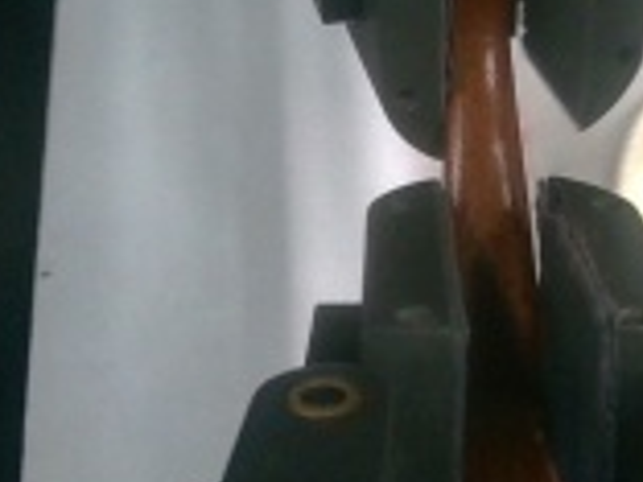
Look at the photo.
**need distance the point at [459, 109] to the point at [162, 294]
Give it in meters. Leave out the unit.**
0.110

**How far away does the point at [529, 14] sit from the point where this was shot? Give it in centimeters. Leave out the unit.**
10.8

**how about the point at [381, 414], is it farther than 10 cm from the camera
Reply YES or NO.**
NO.

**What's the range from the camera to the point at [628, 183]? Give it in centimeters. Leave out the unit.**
13.5

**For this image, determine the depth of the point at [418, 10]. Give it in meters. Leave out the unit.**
0.106

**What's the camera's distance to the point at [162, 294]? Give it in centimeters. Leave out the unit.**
19.7

